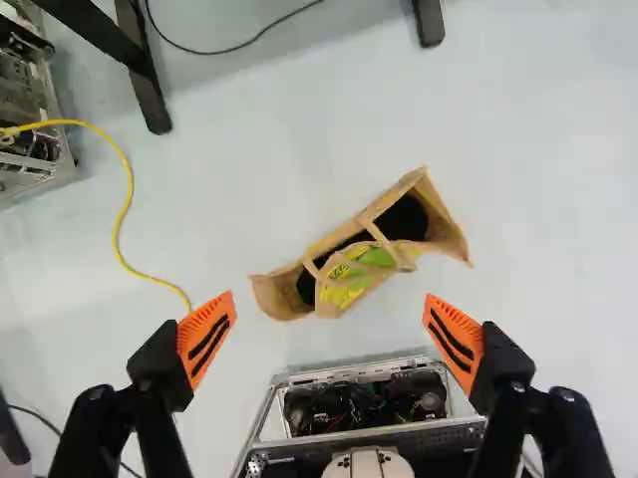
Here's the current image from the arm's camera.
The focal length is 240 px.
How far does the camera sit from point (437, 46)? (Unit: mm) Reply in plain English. Around 713 mm.
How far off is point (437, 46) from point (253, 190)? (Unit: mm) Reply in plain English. roughly 717 mm
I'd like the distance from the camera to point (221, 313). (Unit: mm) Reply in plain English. It's 159 mm away.
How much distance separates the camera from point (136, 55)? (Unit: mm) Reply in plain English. That's 671 mm.
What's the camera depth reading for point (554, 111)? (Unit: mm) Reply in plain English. Approximately 714 mm.
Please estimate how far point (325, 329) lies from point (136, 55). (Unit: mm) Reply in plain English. roughly 1011 mm
